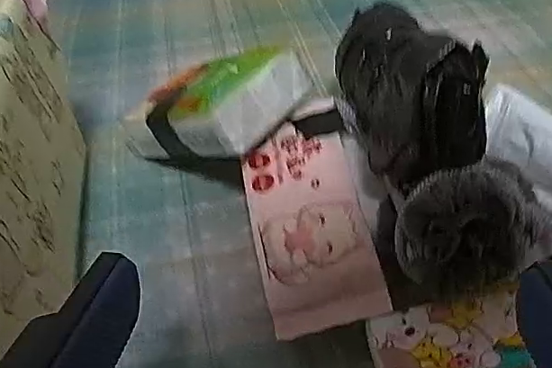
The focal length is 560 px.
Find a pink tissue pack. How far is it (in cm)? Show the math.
Pixel: (320, 267)
Edges: (253, 240), (360, 211)
Apparent span = sqrt((360 - 253)**2 + (240 - 211)**2) = 111 px
True span ~ 3.9 cm
Depth = focal length * true span / apparent span = 560 * 3.9 / 111 = 19.7 cm
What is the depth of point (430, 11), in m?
0.36
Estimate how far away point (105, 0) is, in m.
0.37
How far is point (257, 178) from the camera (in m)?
0.21
